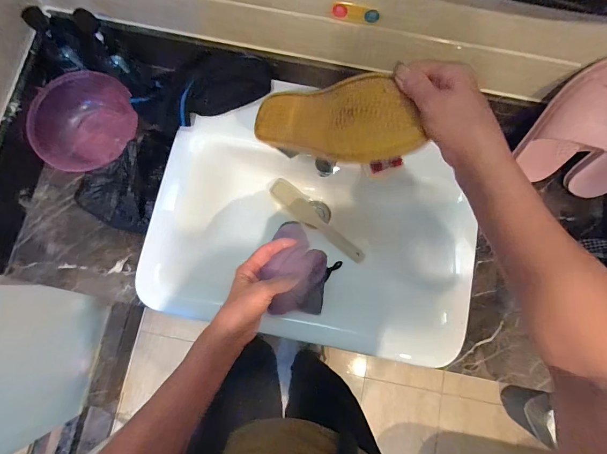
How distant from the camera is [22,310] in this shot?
0.728m

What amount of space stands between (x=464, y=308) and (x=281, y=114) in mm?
400

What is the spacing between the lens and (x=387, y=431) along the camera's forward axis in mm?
1016

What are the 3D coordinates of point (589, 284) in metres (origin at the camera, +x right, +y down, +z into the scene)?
(0.226, 0.045, 0.252)

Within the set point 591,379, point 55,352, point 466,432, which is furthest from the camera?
point 466,432

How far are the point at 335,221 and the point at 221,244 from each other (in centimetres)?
22.3

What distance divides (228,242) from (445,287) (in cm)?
38.1

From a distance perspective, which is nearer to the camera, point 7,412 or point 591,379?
point 591,379

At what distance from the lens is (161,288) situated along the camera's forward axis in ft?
1.630

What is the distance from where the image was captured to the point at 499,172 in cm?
26.7

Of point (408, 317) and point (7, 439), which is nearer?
point (408, 317)

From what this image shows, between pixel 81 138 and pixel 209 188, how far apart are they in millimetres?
257

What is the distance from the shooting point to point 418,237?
55.3 cm

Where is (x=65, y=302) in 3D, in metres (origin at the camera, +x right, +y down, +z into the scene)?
(-0.632, 0.200, 0.845)

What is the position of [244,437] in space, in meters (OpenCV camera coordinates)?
(-0.074, 0.264, 0.399)

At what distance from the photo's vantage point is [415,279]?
1.782ft

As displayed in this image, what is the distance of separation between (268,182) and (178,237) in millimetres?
198

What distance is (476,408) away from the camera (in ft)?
3.473

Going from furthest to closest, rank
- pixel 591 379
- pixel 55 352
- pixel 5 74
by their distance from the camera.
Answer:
pixel 55 352 → pixel 5 74 → pixel 591 379

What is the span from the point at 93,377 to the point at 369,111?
3.723 feet

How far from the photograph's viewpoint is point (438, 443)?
1.053 m

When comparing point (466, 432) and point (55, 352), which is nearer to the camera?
point (55, 352)

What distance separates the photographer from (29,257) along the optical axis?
1.862 ft
